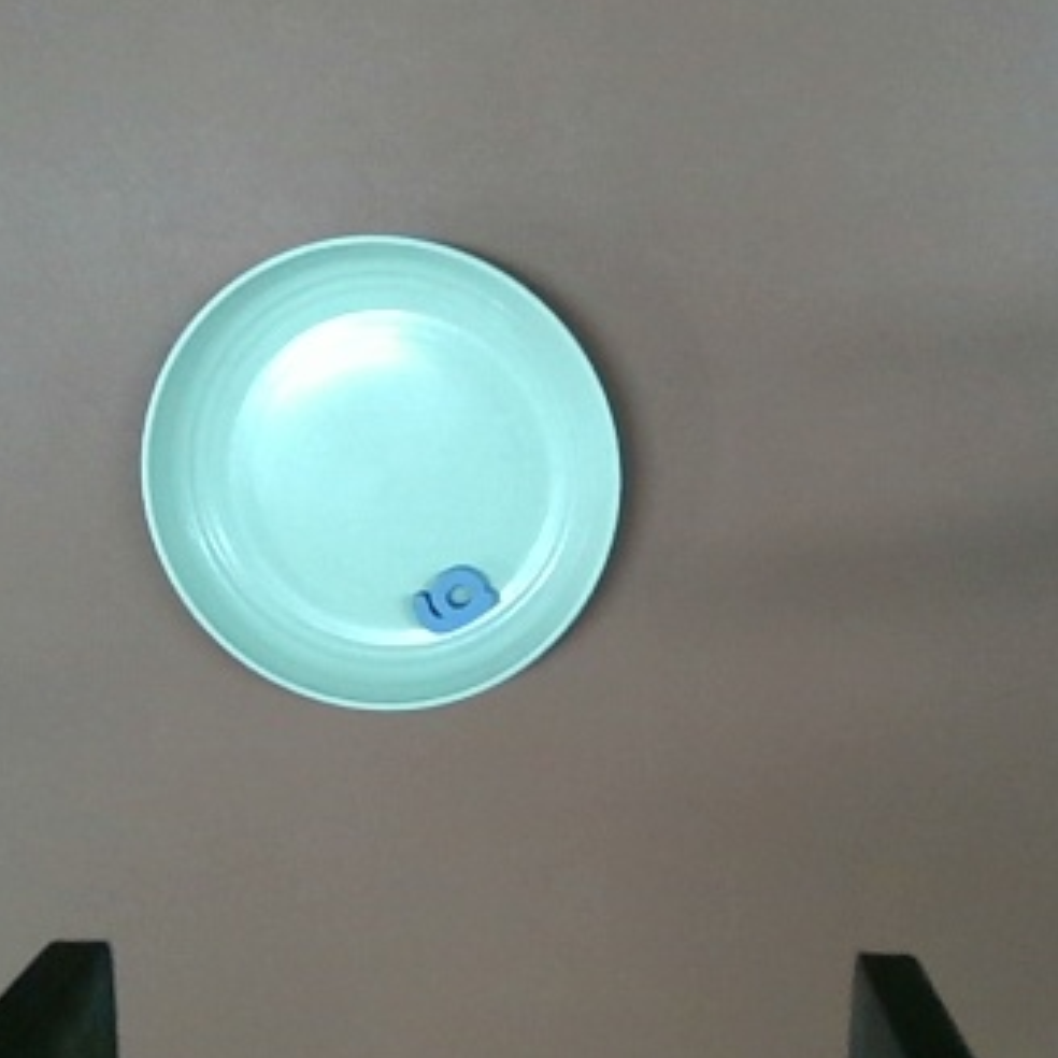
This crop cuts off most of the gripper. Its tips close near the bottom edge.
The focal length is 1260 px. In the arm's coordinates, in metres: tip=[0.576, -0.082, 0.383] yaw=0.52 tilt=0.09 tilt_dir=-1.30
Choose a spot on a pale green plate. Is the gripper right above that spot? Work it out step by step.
Pale green plate: at (379, 466)
Where the gripper would land: (559, 537)
Offset right in the image ≈ -0.077 m
Offset up in the image ≈ 0.033 m
Image right, in the arm's axes = (cos(yaw), sin(yaw)) = (cos(0.52), sin(0.52)) = (0.868, 0.497)
Image up, in the arm's axes = (-sin(yaw), cos(yaw)) = (-0.497, 0.868)
Move = offset right × image right + offset up × image up = -0.077 × (0.868, 0.497) + 0.033 × (-0.497, 0.868) = (-0.083, -0.010) m
Target = tip + move = (0.576, -0.082) + (-0.083, -0.010) = (0.493, -0.092) m
Length of the move = √((-0.083)² + (-0.010)²) = 0.084 m
Lined up (within 0.02 m)? 0.084 ≥ 0.02, so no
